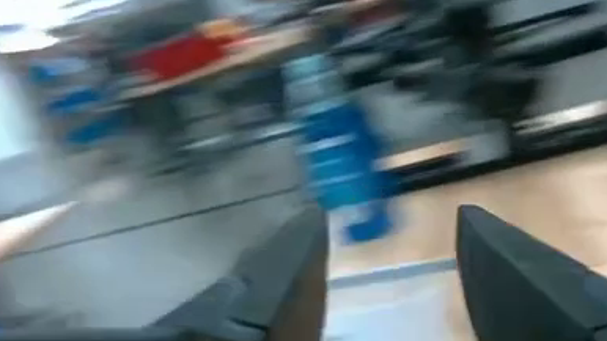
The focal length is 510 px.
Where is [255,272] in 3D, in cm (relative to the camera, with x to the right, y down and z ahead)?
(-0.7, 1.5, 7.6)

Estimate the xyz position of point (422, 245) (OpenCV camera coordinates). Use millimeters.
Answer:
(157, 98, 666)

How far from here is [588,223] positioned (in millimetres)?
566

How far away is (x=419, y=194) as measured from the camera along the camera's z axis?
0.795 meters

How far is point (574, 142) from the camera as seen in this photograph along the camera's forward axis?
0.729m

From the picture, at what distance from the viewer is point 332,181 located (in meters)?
0.736

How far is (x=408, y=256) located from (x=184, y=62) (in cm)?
248.2

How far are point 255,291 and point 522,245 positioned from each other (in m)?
0.044

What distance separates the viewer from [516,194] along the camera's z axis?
2.238 ft

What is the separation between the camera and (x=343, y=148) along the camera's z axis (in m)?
0.724

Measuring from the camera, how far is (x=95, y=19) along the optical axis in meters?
3.022

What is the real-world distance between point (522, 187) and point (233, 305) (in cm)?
70.1

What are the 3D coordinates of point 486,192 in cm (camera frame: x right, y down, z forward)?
(26.4, 3.2, 71.8)

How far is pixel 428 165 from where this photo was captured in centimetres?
82.6

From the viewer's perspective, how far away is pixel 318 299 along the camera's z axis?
0.295 ft
